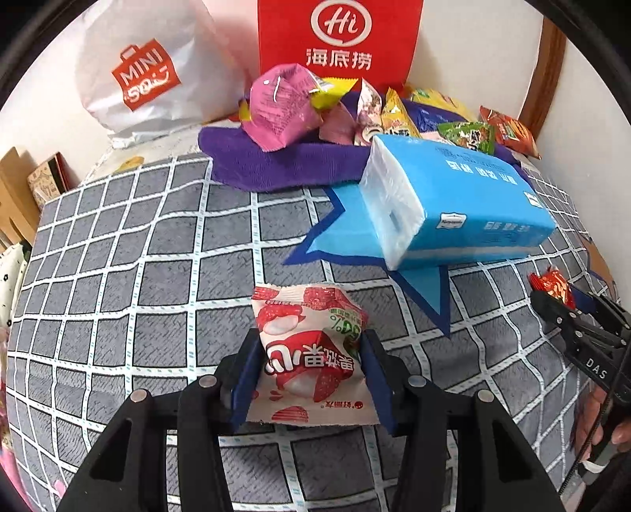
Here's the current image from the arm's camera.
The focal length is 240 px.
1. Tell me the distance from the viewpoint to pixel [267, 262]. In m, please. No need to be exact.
0.15
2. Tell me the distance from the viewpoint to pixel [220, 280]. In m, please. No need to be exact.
0.14
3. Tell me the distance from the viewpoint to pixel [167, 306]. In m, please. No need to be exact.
0.13
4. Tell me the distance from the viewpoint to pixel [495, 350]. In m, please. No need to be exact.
0.12
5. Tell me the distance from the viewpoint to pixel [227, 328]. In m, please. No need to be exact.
0.13
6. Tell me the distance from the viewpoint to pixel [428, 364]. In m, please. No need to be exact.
0.12
